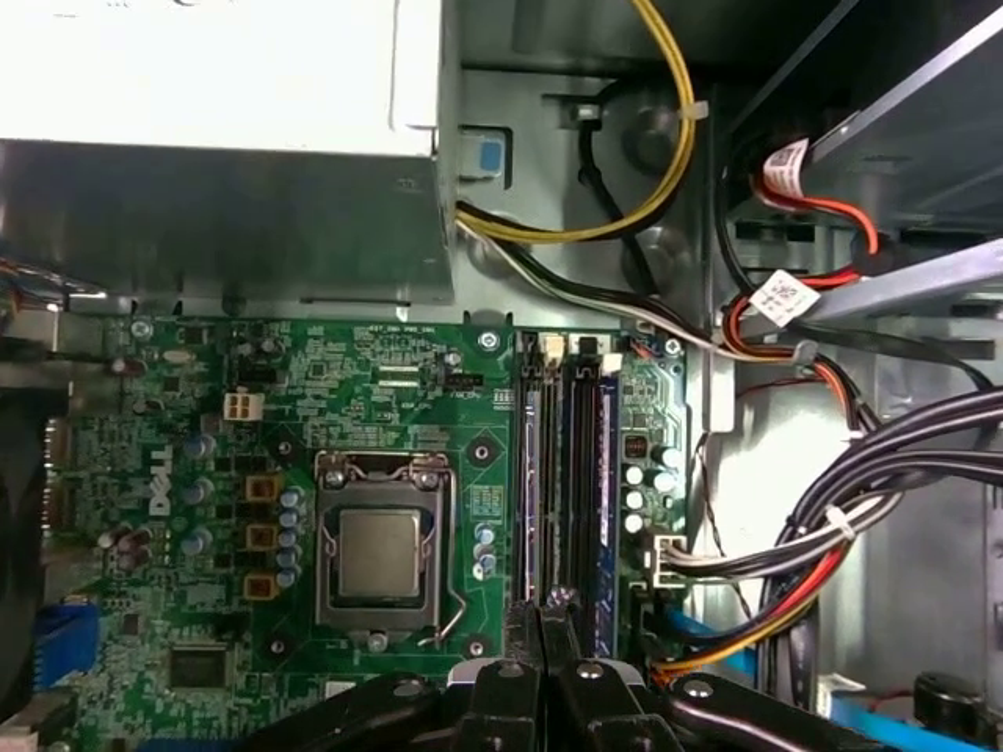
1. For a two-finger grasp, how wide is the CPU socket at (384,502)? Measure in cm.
4.7 cm or so.
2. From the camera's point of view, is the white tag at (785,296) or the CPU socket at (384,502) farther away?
I'd go with the CPU socket.
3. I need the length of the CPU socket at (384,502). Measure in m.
Maybe 0.067 m.
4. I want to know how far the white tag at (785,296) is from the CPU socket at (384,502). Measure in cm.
roughly 15.3 cm
